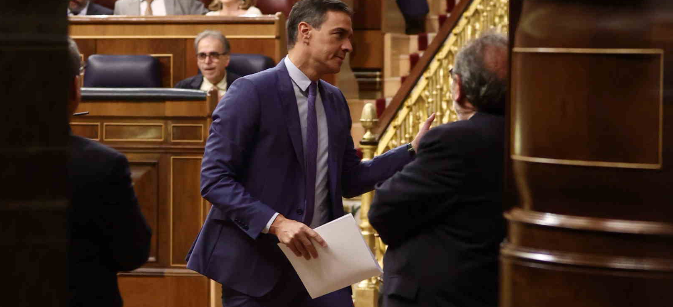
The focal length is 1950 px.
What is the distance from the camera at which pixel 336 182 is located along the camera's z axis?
19.0ft

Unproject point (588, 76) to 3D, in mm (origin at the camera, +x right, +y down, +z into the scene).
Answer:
(389, -118, 3016)

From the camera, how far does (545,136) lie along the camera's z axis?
10.2ft

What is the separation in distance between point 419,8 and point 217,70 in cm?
729

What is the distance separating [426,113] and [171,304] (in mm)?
4802

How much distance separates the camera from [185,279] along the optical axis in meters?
9.28

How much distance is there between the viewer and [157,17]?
14218 millimetres

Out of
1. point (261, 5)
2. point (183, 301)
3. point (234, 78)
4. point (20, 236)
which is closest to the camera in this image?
point (20, 236)

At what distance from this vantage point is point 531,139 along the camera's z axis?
315 centimetres

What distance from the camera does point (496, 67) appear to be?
468cm

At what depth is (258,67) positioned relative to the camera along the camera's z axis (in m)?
12.9

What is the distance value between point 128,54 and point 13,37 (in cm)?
1208

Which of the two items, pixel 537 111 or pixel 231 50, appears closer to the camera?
pixel 537 111

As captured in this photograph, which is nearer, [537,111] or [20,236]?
[20,236]

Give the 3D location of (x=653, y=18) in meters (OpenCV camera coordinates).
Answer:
(0.43, -0.19, 2.68)

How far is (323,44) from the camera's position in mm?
5728

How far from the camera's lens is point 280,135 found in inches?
222

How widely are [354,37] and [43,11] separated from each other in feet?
53.2

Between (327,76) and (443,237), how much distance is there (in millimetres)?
12483

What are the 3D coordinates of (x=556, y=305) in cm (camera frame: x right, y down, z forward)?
(34, 24, 304)

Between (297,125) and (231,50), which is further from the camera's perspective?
(231,50)

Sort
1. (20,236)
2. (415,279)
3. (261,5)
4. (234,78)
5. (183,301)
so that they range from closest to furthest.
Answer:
(20,236) < (415,279) < (183,301) < (234,78) < (261,5)

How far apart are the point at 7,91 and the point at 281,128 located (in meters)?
3.14
